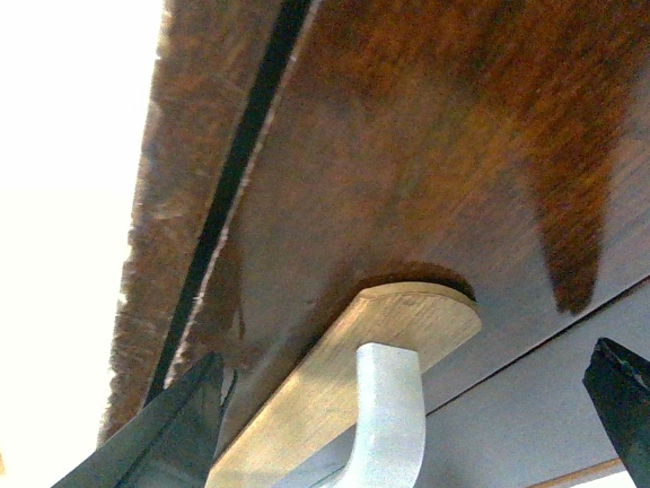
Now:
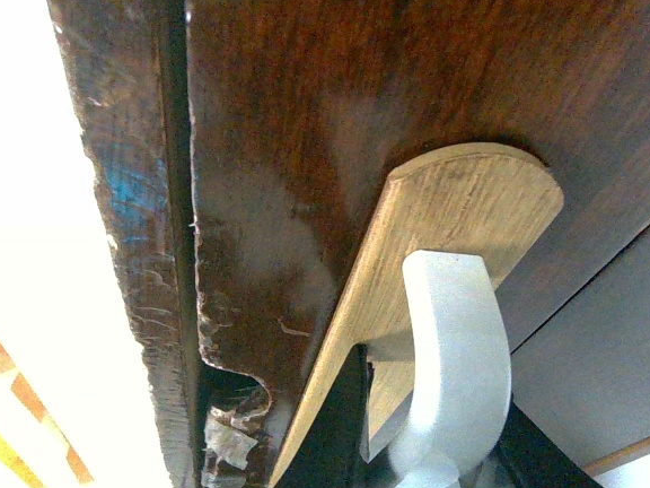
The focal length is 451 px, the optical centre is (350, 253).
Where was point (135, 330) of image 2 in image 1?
[114, 361]
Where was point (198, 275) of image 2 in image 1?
[188, 330]
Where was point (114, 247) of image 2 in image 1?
[122, 303]
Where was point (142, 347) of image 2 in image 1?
[115, 374]
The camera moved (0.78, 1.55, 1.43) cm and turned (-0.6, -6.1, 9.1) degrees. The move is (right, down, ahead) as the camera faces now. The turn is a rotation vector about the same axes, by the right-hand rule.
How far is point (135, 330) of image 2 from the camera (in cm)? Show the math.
Same point in image 1: (114, 361)
Lens distortion: small
Corrected for the turn = (114, 361) rotated by (0.6, 6.1, -9.1) degrees = (191, 382)
Parallax in x = 191 − 135 = 56 px
Pixels from centre = 191 − 350 = -159 px
Depth = (focal length × move right − pixels from centre × move ahead) ÷ parallax = (451 × 0.78 − (-159) × 1.43) ÷ 56 = (351.78 − (-227.37)) ÷ 56 = 579.15 ÷ 56 = 10.3 cm
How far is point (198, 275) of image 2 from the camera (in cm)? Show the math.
Same point in image 1: (188, 330)
Lens distortion: small
Corrected for the turn = (188, 330) rotated by (0.6, 6.1, -9.1) degrees = (254, 343)
Parallax in y = 343 − 275 = 68 px
Pixels from centre = 343 − 253 = 90 px
Depth = (focal length × move down − pixels from centre × move ahead) ÷ parallax = (451 × 1.55 − 90 × 1.43) ÷ 68 = (699.05 − 128.7) ÷ 68 = 570.35 ÷ 68 = 8.4 cm
